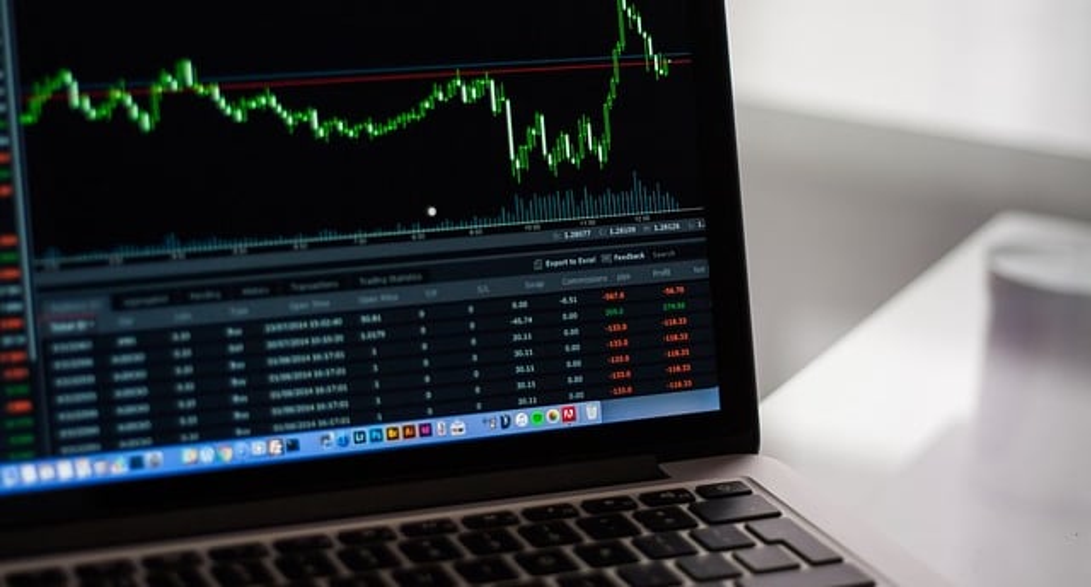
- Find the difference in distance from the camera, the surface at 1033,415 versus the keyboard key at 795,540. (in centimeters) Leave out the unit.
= 23.8
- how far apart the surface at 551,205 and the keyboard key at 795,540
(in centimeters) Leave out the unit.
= 13.5
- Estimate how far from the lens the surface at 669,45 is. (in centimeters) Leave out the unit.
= 75.0
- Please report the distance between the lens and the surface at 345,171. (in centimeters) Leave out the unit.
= 72.2
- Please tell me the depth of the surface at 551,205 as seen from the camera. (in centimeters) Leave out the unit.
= 74.1
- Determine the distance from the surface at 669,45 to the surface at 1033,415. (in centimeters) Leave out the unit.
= 28.2
